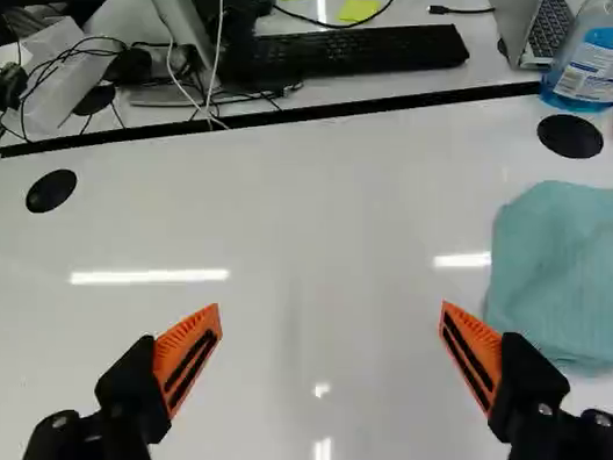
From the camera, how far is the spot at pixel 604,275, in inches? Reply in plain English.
The estimated depth of the spot at pixel 604,275 from the camera is 9.8 in.
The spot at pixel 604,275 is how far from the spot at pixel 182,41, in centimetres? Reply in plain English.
Measured point to point, the spot at pixel 182,41 and the spot at pixel 604,275 are 63.8 cm apart.
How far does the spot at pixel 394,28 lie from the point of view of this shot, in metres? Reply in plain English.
The depth of the spot at pixel 394,28 is 0.537 m.
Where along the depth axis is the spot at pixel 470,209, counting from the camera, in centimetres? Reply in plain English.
From the viewpoint of this photo, the spot at pixel 470,209 is 35.6 cm away.
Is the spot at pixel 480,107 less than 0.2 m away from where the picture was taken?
no
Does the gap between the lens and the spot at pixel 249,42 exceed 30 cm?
yes
